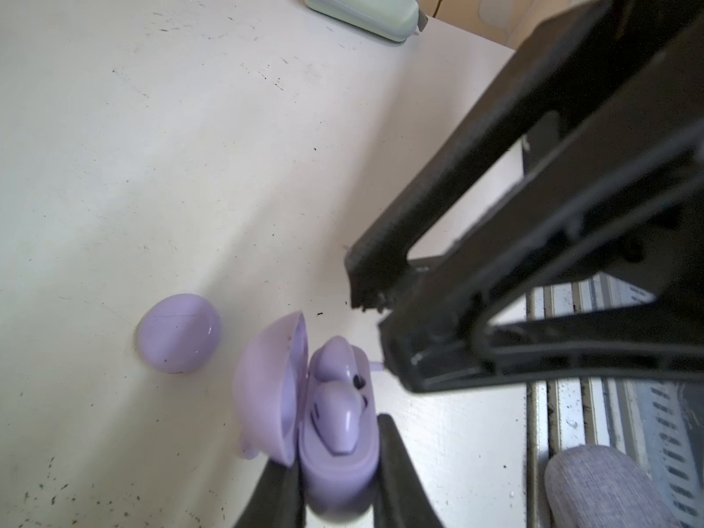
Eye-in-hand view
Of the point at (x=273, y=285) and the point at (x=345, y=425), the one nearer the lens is the point at (x=345, y=425).
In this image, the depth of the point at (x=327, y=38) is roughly 431 millimetres.
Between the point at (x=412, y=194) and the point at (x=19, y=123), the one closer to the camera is the point at (x=412, y=194).
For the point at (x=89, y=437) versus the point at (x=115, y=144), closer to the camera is the point at (x=89, y=437).
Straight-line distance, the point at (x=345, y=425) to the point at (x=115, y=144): 328 millimetres.
